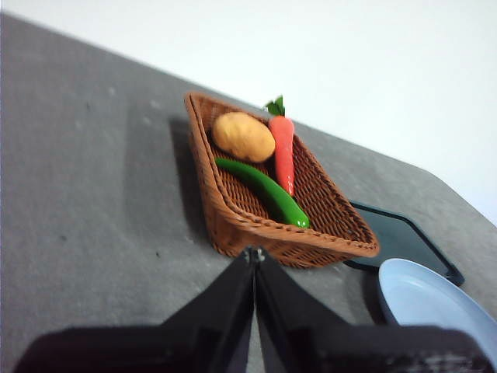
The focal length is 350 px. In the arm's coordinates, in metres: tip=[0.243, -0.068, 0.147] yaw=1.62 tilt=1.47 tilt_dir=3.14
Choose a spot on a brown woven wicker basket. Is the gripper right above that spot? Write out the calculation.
Brown woven wicker basket: pixel (234, 225)
Spot straight below the gripper: below the image
Offset right in the image: about 0.019 m
Offset up in the image: about 0.139 m
Image right, in the arm's axes = (cos(yaw), sin(yaw)) = (cos(1.62), sin(1.62)) = (-0.049, 0.999)
Image up, in the arm's axes = (-sin(yaw), cos(yaw)) = (-0.999, -0.049)
Move = offset right * image right + offset up * image up = 0.019 * (-0.049, 0.999) + 0.139 * (-0.999, -0.049) = (-0.140, 0.012) m
Goal = tip + move = (0.243, -0.068) + (-0.140, 0.012) = (0.103, -0.056) m
Distance to move = sqrt((-0.140)^2 + 0.012^2) = 0.141 m
Lined up (within 0.02 m)? 0.141 >= 0.02, so no
